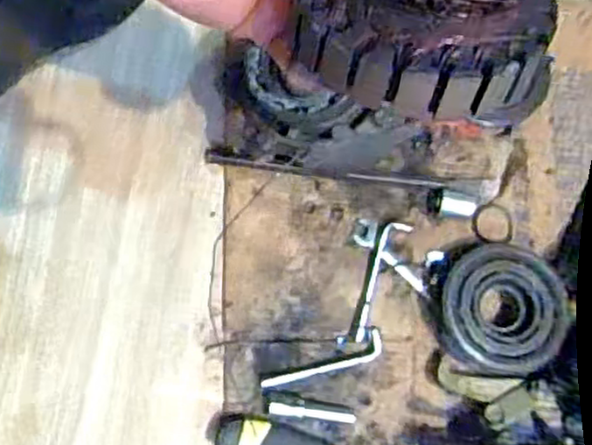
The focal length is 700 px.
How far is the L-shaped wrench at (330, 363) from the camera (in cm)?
63.2
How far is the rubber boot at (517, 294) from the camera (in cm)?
63.0
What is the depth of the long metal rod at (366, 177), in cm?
66.4
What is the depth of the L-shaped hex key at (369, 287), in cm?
65.1
